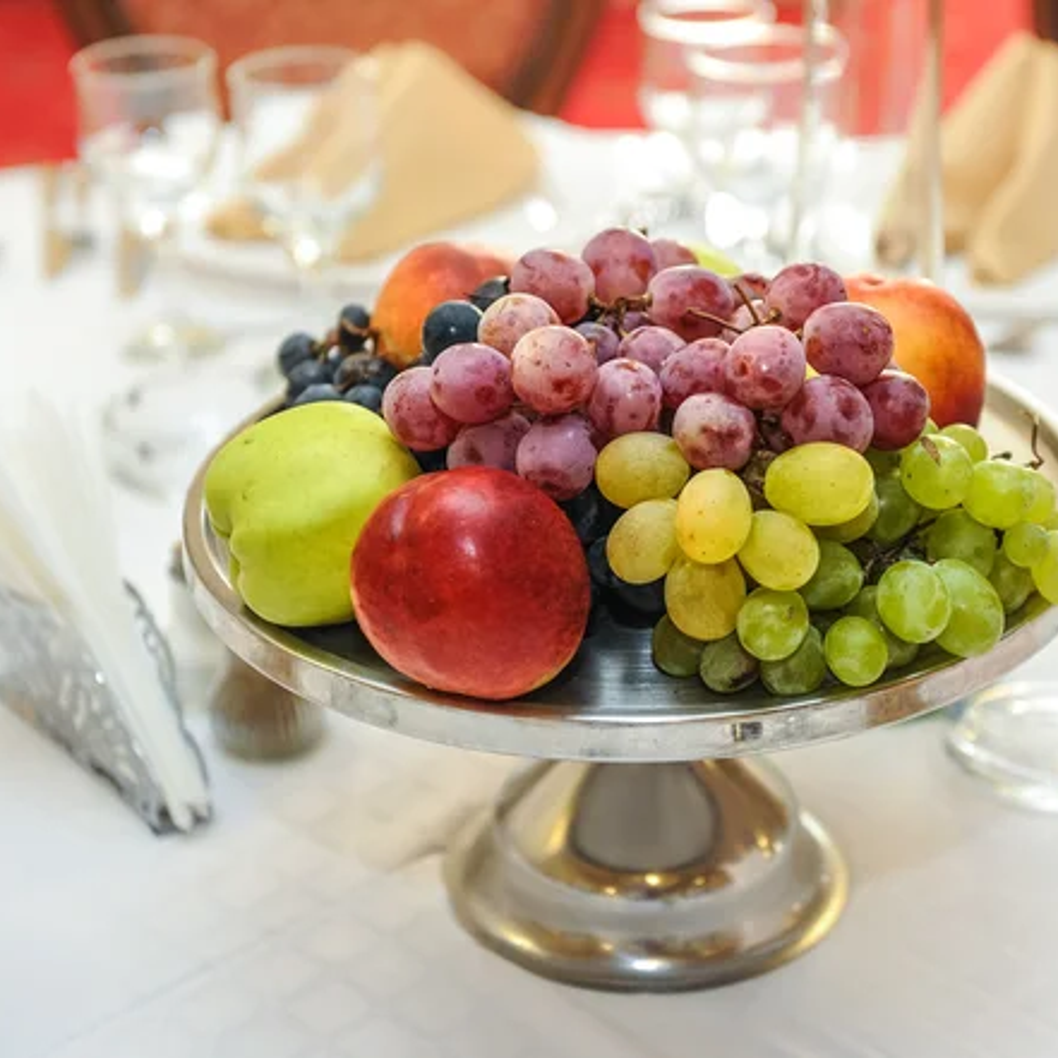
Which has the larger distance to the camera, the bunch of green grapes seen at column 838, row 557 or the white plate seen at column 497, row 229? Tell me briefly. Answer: Looks like the white plate.
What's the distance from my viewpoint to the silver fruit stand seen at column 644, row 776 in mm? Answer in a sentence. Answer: That's 957 millimeters.
